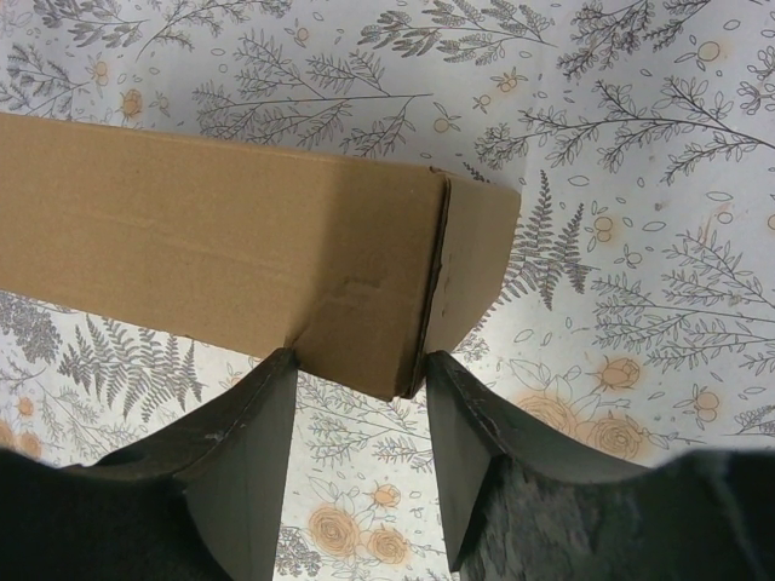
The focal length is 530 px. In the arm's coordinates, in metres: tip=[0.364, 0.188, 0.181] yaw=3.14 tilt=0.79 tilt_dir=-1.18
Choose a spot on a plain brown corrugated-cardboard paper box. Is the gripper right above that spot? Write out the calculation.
Plain brown corrugated-cardboard paper box: at (254, 248)
Spot straight below the gripper: (361, 360)
Offset right in the picture: about -0.028 m
Offset up in the picture: about 0.032 m
Picture right, in the arm's axes = (cos(yaw), sin(yaw)) = (cos(3.14), sin(3.14)) = (-1.000, 0.002)
Picture up, in the arm's axes = (-sin(yaw), cos(yaw)) = (-0.002, -1.000)
Move = offset right * picture right + offset up * picture up = -0.028 * (-1.000, 0.002) + 0.032 * (-0.002, -1.000) = (0.028, -0.032) m
Target = tip + move = (0.364, 0.188) + (0.028, -0.032) = (0.392, 0.156) m
Length of the move = sqrt(0.028^2 + (-0.032)^2) = 0.043 m
Lined up (within 0.02 m)? 0.043 >= 0.02, so no
